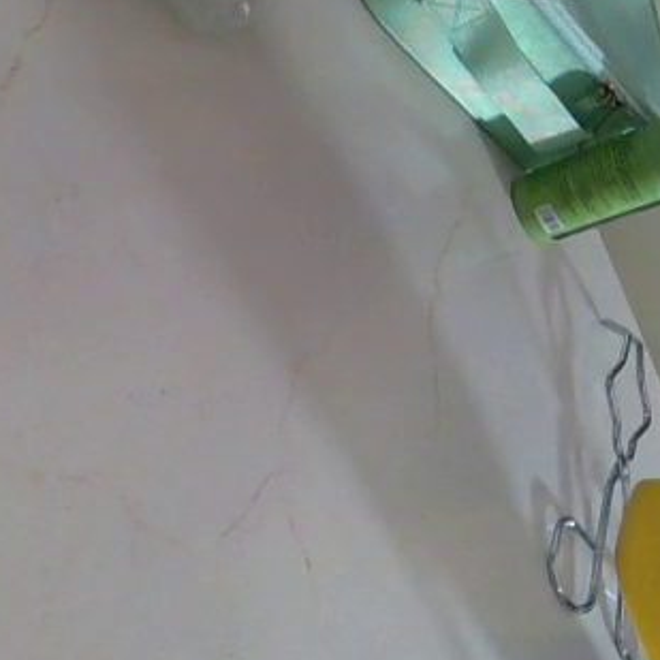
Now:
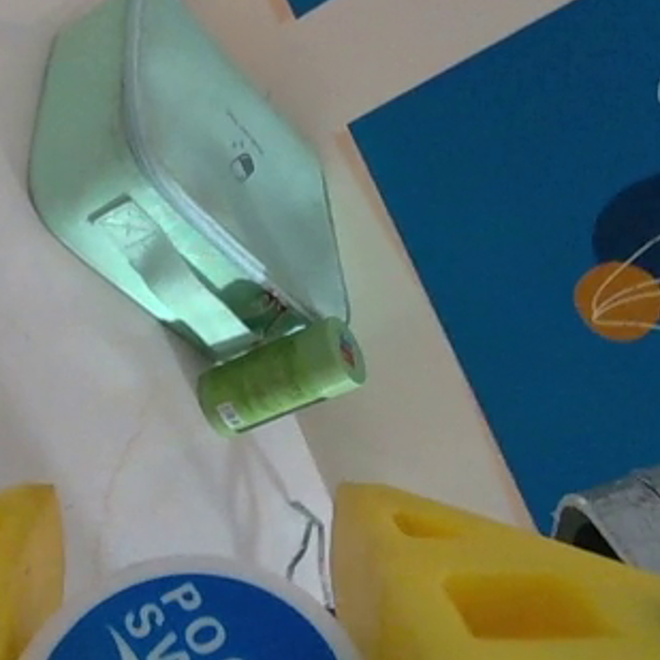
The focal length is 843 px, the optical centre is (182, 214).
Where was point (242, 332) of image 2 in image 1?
[571, 128]
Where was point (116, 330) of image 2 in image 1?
[435, 120]
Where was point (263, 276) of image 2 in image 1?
[601, 65]
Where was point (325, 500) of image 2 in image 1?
[634, 328]
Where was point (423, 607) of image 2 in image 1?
on the gripper
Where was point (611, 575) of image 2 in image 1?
on the gripper
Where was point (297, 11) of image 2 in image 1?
out of view
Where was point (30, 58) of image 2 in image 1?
out of view
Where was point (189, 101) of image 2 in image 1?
out of view
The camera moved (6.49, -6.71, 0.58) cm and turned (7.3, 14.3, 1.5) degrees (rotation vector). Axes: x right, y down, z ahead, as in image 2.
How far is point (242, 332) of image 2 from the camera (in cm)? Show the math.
Same point in image 1: (571, 128)
Lens distortion: small
Without the rotation = (571, 128) rotated by (-7.3, -14.3, -1.5) degrees = (336, 232)
Disparity in y = 232 - 332 = -100 px
Pixels from centre = 232 - 214 = 18 px
Depth = (focal length * move down - pixels from centre * move ahead) / disparity = (843 * (-6.71) - 18 * 0.58) / (-100) = (-5656.53 - 10.44) / (-100) = -5666.97 / (-100) = 56.7 cm
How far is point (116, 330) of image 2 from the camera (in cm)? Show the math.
Same point in image 1: (435, 120)
Lens distortion: small
Without the rotation = (435, 120) rotated by (-7.3, -14.3, -1.5) degrees = (215, 226)
Disparity in y = 226 - 330 = -104 px
Pixels from centre = 226 - 214 = 12 px
Depth = (focal length * move down - pixels from centre * move ahead) / disparity = (843 * (-6.71) - 12 * 0.58) / (-104) = (-5656.53 - 6.96) / (-104) = -5663.49 / (-104) = 54.5 cm
